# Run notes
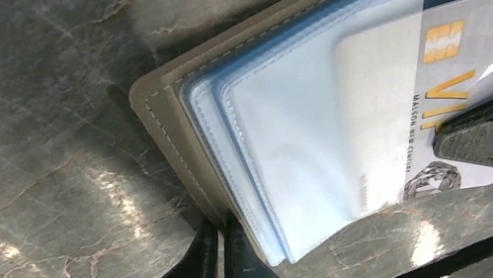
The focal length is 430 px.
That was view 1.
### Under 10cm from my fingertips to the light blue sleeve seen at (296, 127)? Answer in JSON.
{"result": true}

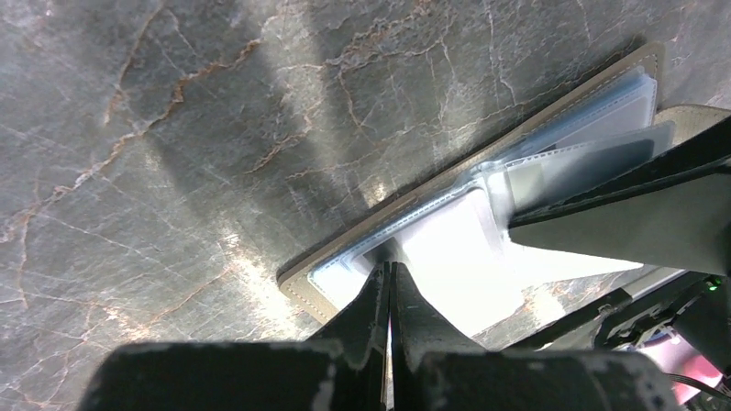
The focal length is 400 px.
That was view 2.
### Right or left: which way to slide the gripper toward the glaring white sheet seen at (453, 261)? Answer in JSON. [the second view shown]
{"result": "right"}

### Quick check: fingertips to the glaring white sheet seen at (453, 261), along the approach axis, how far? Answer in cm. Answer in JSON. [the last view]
{"result_cm": 1.2}

